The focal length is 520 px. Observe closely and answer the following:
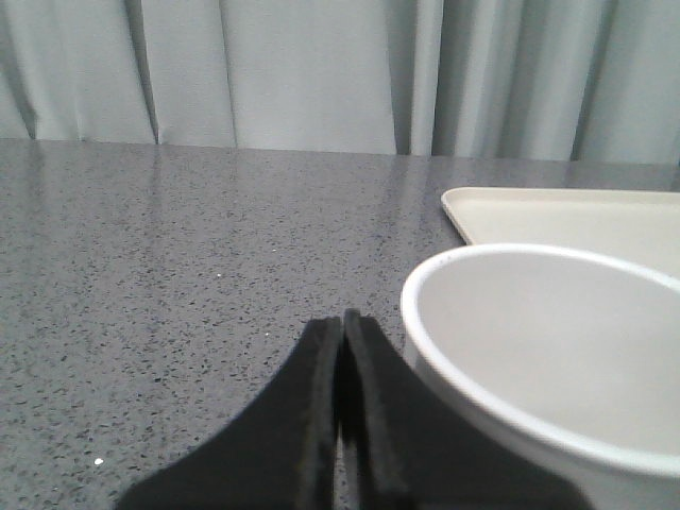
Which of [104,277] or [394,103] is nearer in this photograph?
[104,277]

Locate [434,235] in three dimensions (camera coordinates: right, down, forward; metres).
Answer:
(0.072, 0.003, 0.401)

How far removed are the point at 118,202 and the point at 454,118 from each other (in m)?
0.397

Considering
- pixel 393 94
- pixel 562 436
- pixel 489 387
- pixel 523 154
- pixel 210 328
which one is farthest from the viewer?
pixel 523 154

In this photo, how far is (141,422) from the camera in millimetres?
210

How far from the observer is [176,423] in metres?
0.210

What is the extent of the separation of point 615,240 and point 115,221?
38.2 centimetres

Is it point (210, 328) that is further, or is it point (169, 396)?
point (210, 328)

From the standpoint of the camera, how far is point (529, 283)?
0.588 ft

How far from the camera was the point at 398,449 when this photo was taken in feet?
0.220

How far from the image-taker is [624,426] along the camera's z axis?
17.1 cm

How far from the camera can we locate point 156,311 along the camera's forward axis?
28.3cm

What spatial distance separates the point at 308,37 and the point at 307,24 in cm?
1.3

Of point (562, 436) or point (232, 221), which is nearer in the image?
point (562, 436)

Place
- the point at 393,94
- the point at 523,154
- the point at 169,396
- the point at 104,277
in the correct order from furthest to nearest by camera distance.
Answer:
the point at 523,154 > the point at 393,94 > the point at 104,277 > the point at 169,396

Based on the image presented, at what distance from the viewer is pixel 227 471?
0.062 metres

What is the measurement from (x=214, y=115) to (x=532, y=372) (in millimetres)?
487

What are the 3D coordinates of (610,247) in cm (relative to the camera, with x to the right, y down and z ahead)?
(20.2, 1.2, 39.4)

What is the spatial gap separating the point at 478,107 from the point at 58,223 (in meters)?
0.456

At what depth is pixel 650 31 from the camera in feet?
1.961

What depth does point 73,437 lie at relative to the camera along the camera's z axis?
201 millimetres

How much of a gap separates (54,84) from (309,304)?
1.457 feet

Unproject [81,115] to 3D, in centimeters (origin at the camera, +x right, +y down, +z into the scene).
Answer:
(-28.5, -12.8, 57.7)
